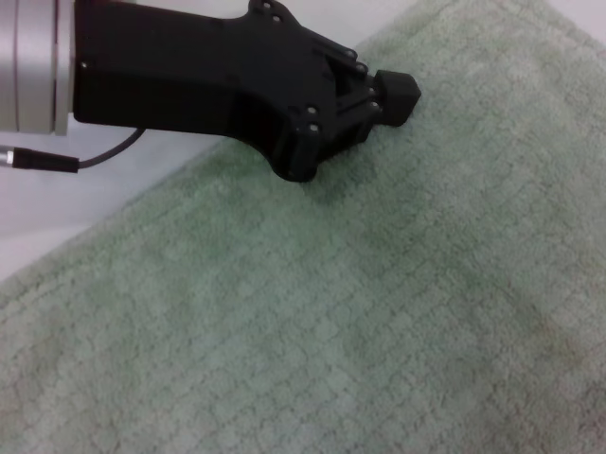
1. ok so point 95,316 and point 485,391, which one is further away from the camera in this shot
point 95,316
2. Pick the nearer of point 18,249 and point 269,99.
point 269,99
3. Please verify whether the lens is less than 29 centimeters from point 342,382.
yes
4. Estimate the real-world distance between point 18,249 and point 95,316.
about 5.8 centimeters
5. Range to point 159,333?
about 23.1 centimeters
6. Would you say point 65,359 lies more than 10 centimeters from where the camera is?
yes
